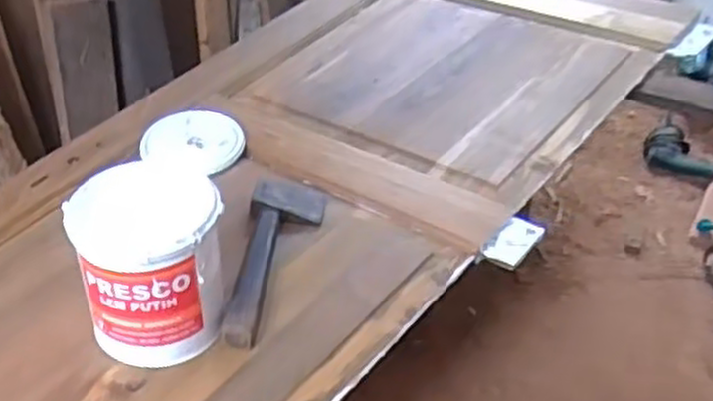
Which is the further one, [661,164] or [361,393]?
[661,164]

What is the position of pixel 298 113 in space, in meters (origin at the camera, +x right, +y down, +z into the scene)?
(-0.105, -0.149, 1.363)

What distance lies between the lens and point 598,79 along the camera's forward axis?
4.783 feet

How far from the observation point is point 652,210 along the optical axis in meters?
2.118

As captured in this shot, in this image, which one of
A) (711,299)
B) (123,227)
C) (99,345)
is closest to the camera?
(123,227)

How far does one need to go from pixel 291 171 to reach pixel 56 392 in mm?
528

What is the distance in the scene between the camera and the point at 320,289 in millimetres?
1041

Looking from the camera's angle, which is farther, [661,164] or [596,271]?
[661,164]

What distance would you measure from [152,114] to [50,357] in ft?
1.853

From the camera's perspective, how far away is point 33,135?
5.076 feet

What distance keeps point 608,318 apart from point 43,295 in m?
1.389

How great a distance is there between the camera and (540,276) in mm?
2022

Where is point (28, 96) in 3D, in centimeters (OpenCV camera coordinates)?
(-68.3, -22.3, 154.3)

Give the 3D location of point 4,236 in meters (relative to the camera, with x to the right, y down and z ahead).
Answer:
(-0.533, 0.051, 1.098)

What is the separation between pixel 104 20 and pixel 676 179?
1506mm

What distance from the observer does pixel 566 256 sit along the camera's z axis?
205.7 cm

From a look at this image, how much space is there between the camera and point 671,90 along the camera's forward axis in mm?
1469

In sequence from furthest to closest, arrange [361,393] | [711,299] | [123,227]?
[711,299] → [361,393] → [123,227]

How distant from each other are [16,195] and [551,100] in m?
0.903

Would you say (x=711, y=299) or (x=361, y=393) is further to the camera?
(x=711, y=299)

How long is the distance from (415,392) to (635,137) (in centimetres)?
101.4

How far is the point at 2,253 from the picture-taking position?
1067 mm

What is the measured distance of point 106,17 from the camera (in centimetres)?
154.8
